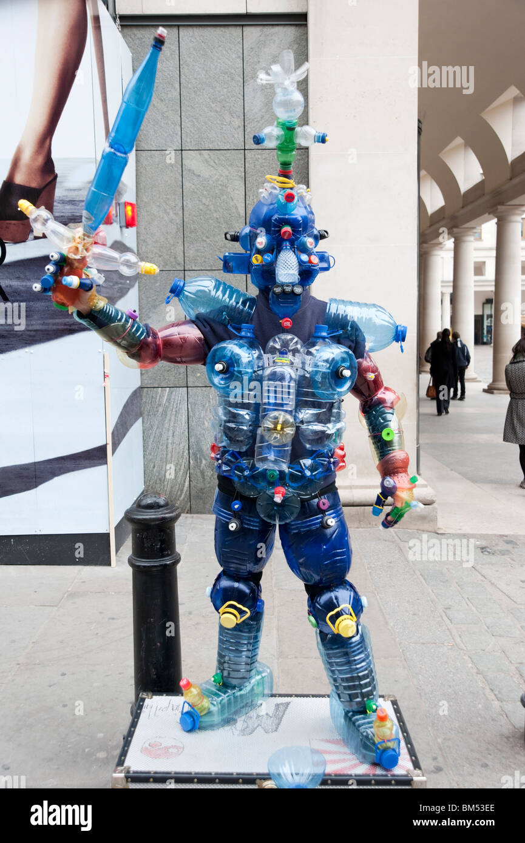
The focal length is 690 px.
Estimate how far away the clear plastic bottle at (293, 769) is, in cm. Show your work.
Edge pixels: (267, 767), (326, 767)
True span ~ 22.9 cm
Span in the image = 326 - 267 = 59 px
Distance = focal length * true span / span in the image = 690 * 22.9 / 59 = 267.8 cm
